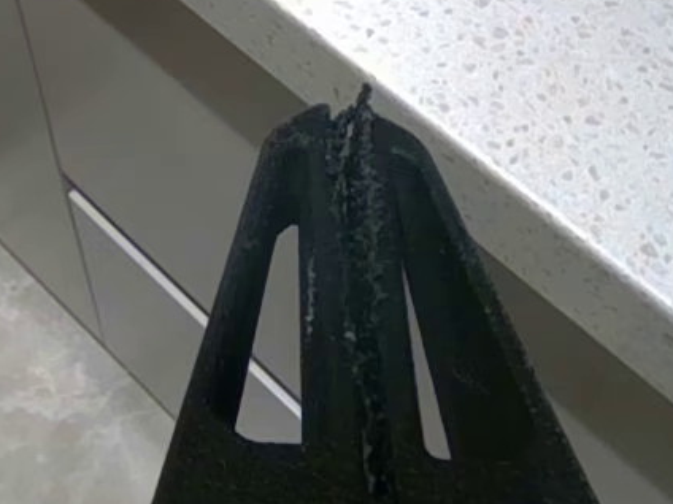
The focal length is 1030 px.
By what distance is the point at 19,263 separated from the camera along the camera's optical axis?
46.65 inches

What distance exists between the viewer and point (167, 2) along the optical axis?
1.433 ft

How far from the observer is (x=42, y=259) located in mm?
1004

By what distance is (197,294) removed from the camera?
0.694 m

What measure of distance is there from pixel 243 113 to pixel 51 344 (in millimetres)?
758

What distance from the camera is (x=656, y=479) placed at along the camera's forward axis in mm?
407

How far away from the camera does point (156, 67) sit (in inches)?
19.34

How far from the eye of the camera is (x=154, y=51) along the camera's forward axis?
0.480 metres

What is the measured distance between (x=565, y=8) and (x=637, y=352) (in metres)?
0.114

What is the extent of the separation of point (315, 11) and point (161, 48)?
15.8cm

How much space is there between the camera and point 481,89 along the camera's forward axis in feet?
1.070

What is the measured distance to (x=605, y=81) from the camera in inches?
13.08

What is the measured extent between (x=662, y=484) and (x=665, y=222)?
13.5 centimetres

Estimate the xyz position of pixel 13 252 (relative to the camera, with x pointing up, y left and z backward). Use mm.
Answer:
(-1, 348, -1079)

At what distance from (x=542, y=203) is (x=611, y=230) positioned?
2.1 centimetres

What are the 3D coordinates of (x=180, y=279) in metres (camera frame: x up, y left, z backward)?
(-0.019, 0.108, -0.702)

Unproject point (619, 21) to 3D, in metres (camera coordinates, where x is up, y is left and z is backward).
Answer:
(0.076, -0.093, -0.343)
